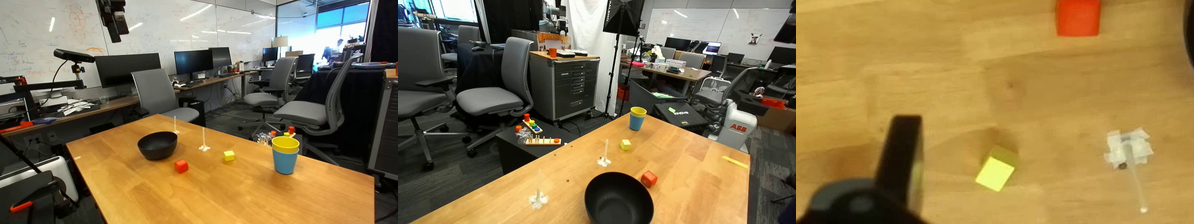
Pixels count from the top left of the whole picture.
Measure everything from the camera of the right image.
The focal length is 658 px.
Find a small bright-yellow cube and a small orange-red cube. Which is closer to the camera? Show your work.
Small bright-yellow cube: at (996, 170), depth ≈ 66.7 cm
Small orange-red cube: at (1078, 13), depth ≈ 58.3 cm
Depths: 58.3 < 66.7
Closer to the camera: small orange-red cube
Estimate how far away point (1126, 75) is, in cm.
64.5
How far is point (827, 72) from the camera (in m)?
0.658
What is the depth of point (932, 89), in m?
0.661
